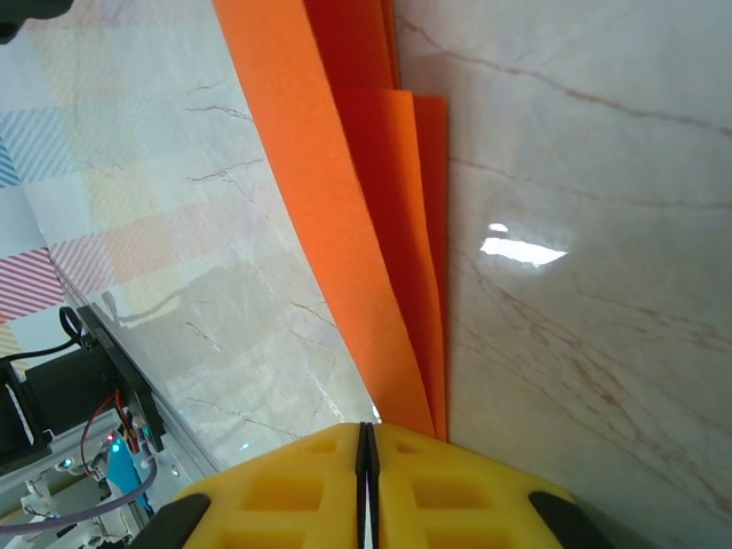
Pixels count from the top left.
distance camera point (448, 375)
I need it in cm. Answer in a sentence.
Point (448, 375) has a depth from the camera of 7.3 cm.
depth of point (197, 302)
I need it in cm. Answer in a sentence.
The depth of point (197, 302) is 16.3 cm.
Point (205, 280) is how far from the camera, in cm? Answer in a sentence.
The depth of point (205, 280) is 14.8 cm.
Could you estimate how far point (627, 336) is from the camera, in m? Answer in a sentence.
The camera is separated from point (627, 336) by 0.048 m.
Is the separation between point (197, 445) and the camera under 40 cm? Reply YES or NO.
YES
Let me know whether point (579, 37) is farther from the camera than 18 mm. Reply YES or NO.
YES
